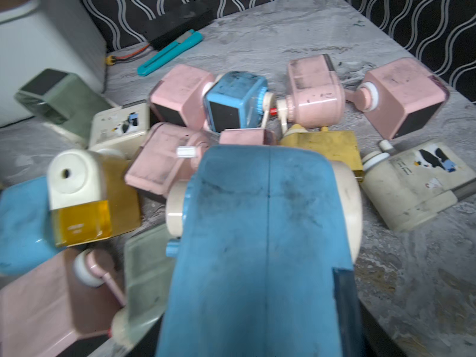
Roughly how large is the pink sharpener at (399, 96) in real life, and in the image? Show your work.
Physical span ~ 8.9 cm
Opposite edges: (373, 69), (425, 123)
Span in pixels = sqrt((425 - 373)**2 + (123 - 69)**2) = 75 px
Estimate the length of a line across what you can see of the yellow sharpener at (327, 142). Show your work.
Physical span ~ 8.6 cm
Opposite edges: (292, 126), (360, 158)
Span in pixels = sqrt((360 - 292)**2 + (158 - 126)**2) = 75 px
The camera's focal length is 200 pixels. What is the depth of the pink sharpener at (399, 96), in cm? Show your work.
Distance from the camera = focal length * physical span / span in pixels = 200 * 8.9 / 75 = 23.7 cm
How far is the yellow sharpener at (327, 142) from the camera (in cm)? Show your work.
Distance from the camera = focal length * physical span / span in pixels = 200 * 8.6 / 75 = 22.9 cm
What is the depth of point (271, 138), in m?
0.219
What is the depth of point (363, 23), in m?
0.411
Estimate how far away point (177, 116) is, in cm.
26.5
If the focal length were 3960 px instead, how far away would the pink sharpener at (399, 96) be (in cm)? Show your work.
Distance from the camera = focal length * physical span / span in pixels = 3960 * 8.9 / 75 = 469.9 cm
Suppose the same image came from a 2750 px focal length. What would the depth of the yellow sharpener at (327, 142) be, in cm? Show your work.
Distance from the camera = focal length * physical span / span in pixels = 2750 * 8.6 / 75 = 315.3 cm
